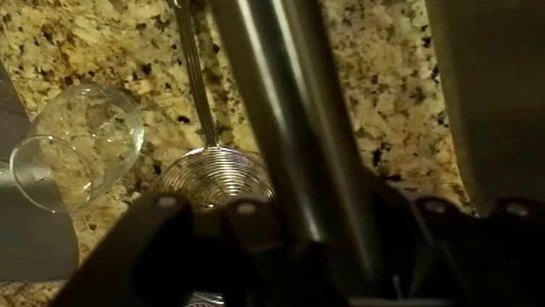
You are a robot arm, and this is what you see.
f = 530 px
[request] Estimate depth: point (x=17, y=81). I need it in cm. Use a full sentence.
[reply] The z-distance from the camera to point (x=17, y=81) is 48 cm.
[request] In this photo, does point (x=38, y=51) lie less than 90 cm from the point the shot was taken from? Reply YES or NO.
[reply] YES.
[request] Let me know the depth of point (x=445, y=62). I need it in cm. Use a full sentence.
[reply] The scene depth at point (x=445, y=62) is 40 cm.
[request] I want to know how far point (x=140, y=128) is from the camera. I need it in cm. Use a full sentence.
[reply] Point (x=140, y=128) sits 46 cm from the camera.
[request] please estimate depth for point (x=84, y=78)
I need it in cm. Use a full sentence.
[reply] The image puts point (x=84, y=78) at a depth of 47 cm.
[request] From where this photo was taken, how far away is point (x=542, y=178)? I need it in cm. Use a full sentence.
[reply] From the viewpoint of this photo, point (x=542, y=178) is 44 cm away.
